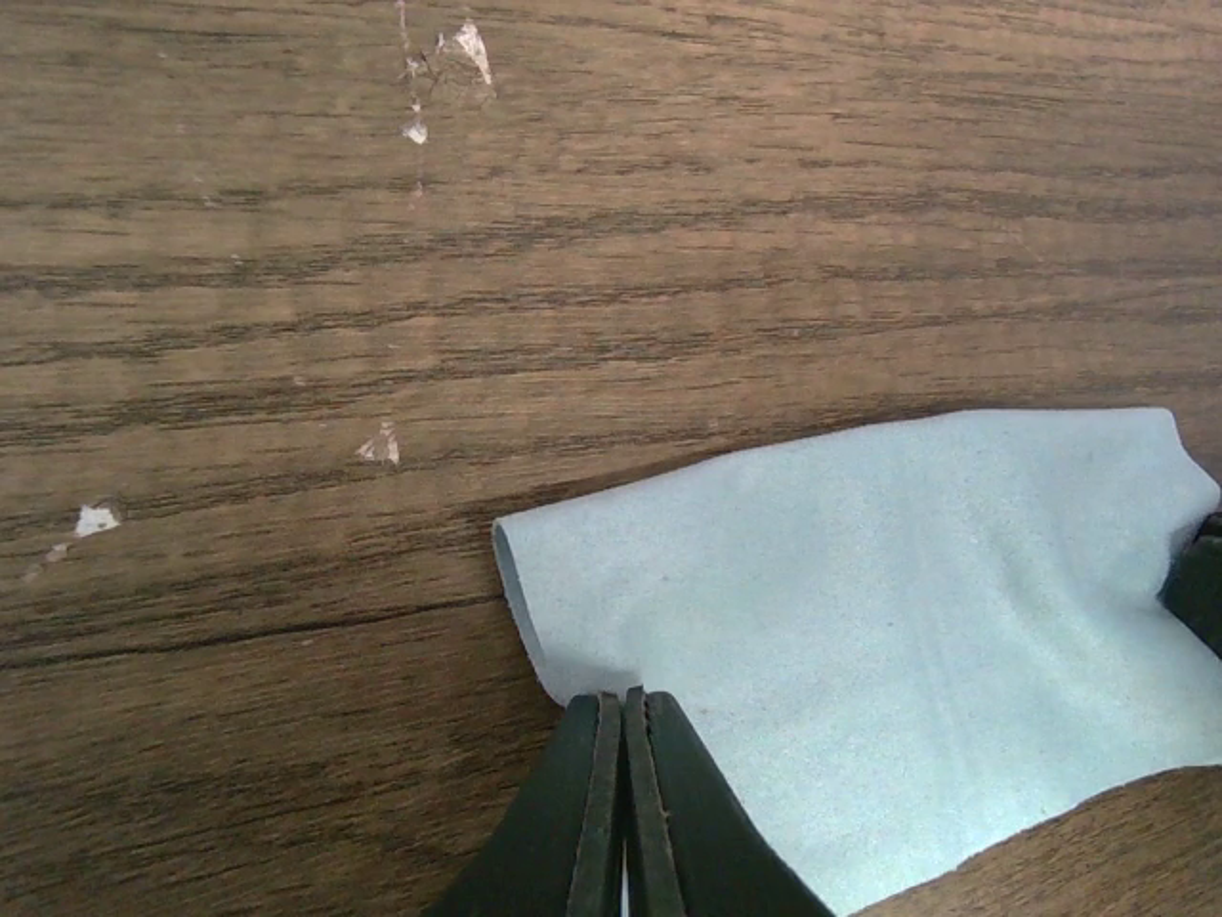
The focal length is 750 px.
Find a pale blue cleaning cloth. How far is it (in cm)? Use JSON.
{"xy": [919, 648], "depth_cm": 12.0}
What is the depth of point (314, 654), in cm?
9.2
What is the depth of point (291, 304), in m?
0.099
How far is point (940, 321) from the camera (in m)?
0.136
